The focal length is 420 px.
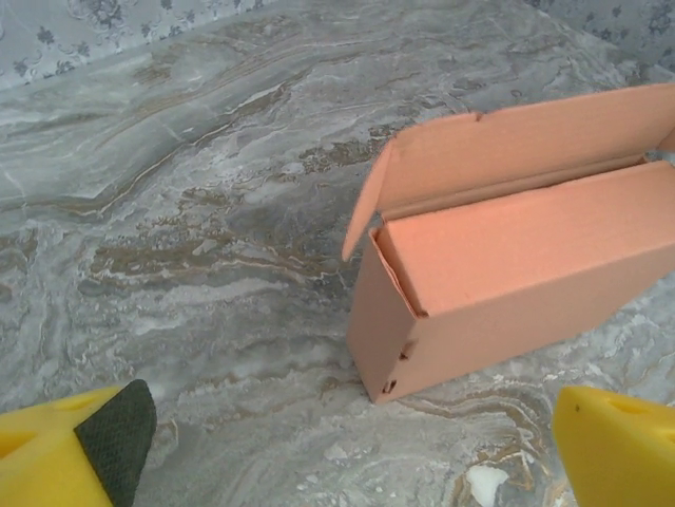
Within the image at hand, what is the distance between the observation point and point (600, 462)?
7.6 cm

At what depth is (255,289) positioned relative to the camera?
24.8 cm

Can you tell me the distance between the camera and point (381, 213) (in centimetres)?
15.3

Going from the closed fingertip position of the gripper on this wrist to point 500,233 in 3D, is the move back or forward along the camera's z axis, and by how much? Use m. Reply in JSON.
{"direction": "forward", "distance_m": 0.064}

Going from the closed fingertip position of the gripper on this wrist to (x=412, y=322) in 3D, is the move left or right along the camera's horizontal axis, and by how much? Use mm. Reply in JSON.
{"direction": "right", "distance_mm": 23}

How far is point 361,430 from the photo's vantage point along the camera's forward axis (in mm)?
209

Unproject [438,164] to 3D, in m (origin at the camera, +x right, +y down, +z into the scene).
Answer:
(0.033, -0.031, 0.143)

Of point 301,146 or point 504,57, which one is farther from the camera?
point 504,57

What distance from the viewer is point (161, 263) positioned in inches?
9.77

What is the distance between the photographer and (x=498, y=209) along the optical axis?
0.16 meters

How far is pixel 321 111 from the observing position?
0.36 meters

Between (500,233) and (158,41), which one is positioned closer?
(500,233)

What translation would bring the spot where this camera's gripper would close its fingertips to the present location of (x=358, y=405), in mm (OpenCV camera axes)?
(7, 44, 124)

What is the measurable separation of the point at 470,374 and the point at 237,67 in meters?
0.33

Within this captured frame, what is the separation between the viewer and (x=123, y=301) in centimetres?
23.0

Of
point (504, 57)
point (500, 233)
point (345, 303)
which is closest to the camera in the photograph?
point (500, 233)

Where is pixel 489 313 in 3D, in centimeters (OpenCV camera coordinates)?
(5.5, 2.2, 15.5)

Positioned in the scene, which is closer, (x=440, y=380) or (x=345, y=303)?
(x=440, y=380)

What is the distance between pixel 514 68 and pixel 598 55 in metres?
0.15

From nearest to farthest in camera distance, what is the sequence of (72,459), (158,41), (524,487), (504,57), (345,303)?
1. (72,459)
2. (524,487)
3. (345,303)
4. (158,41)
5. (504,57)

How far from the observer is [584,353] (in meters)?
0.26

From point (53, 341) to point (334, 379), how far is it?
0.15 meters

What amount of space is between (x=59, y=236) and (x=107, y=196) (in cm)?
3.9

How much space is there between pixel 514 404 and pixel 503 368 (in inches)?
0.82

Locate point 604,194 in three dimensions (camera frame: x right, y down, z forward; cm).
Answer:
(11.1, -2.5, 17.3)

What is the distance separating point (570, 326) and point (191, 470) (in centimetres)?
20.5

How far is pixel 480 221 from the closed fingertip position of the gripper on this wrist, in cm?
9.6
